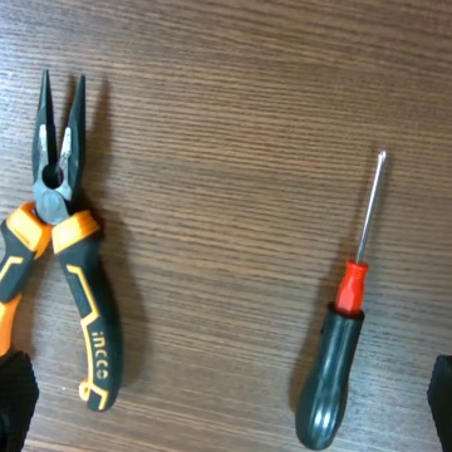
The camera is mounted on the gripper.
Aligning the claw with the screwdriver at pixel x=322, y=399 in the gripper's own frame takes 4.2 cm to the right and 8.4 cm down.
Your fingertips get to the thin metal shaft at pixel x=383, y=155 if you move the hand 6.6 cm to the right, 2.4 cm up and 10.6 cm forward.
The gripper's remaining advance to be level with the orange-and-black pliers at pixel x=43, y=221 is 9.7 cm.
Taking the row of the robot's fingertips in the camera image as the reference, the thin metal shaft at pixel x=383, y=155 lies above it.
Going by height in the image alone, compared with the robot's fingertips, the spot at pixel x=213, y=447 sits lower.
